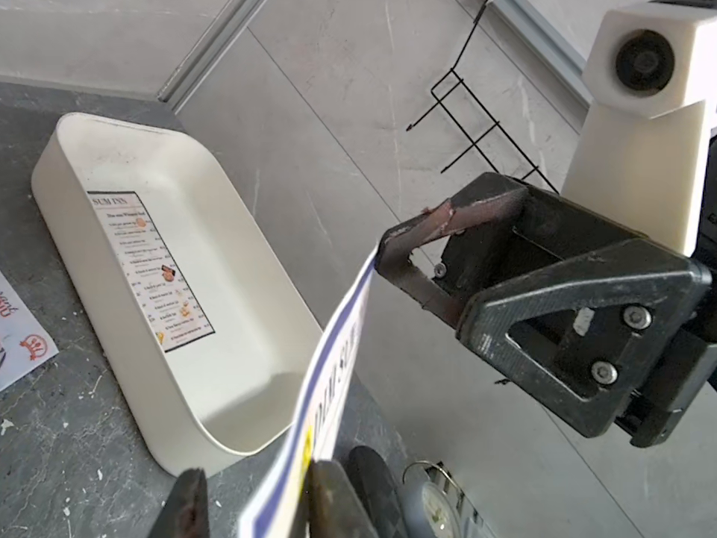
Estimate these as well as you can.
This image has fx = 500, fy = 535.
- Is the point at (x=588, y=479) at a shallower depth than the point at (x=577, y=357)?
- No.
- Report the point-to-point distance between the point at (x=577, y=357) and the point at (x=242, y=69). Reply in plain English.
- The straight-line distance between the point at (x=577, y=357) and the point at (x=242, y=69) is 30.1 inches.
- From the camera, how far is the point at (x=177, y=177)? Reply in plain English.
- The distance from the camera to the point at (x=177, y=177) is 25.6 inches.
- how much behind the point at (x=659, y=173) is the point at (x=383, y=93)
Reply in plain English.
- The camera's distance to the point at (x=383, y=93) is greater than its distance to the point at (x=659, y=173) by 22.2 inches.
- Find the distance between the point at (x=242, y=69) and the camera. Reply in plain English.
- The point at (x=242, y=69) is at a depth of 32.4 inches.
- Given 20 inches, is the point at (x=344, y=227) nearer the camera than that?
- No.
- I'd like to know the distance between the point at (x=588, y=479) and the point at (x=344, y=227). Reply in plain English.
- The straight-line distance between the point at (x=588, y=479) and the point at (x=344, y=227) is 18.6 inches.
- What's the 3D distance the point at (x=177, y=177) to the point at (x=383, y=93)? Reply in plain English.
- The real-world distance between the point at (x=177, y=177) and the point at (x=383, y=93) is approximately 13.3 inches.
